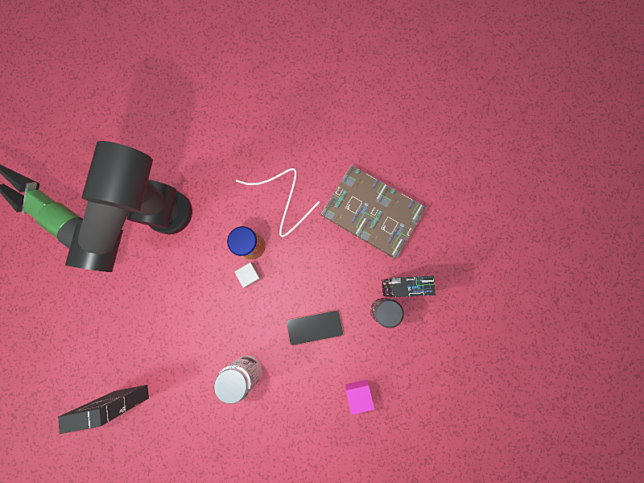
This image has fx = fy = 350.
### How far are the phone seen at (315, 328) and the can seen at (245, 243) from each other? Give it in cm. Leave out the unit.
28.5

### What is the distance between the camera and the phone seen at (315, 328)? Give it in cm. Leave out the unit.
91.4

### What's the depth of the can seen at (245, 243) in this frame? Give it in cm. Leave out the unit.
84.8

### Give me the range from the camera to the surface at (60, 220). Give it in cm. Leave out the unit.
78.6

